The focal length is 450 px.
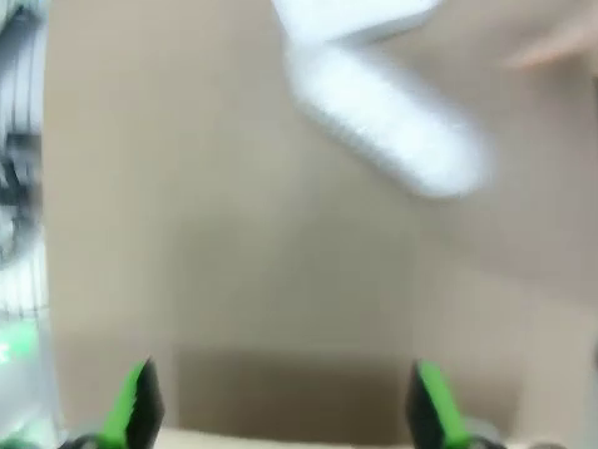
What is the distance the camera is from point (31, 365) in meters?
0.592

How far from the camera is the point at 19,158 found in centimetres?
56.2

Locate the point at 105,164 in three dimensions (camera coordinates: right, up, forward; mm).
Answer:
(-190, 61, 420)

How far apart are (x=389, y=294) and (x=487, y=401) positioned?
16.5 centimetres

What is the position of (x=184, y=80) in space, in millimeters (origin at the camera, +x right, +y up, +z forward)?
(-107, 138, 411)

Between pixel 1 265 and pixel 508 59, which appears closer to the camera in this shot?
pixel 508 59

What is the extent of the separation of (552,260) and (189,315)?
1.205ft

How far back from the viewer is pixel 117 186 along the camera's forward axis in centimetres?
42.2

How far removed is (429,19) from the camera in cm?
39.6

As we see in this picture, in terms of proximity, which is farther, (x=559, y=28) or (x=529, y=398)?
(x=529, y=398)

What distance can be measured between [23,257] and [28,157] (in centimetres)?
14.9

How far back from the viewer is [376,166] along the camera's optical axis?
1.344 feet

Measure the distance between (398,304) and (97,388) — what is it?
33.3cm

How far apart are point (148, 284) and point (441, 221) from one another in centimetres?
28.9

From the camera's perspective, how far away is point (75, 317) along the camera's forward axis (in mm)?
436

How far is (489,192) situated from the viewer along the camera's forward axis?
1.334 ft

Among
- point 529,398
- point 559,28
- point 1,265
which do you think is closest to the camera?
point 559,28

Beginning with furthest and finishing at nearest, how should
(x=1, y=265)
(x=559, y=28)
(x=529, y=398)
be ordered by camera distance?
1. (x=1, y=265)
2. (x=529, y=398)
3. (x=559, y=28)

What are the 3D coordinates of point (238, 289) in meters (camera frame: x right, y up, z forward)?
(-0.057, -0.061, 0.425)

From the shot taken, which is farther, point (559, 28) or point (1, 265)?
point (1, 265)

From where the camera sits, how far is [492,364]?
42.0 cm

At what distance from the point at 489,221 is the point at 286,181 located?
197mm

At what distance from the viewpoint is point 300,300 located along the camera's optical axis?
1.387 ft
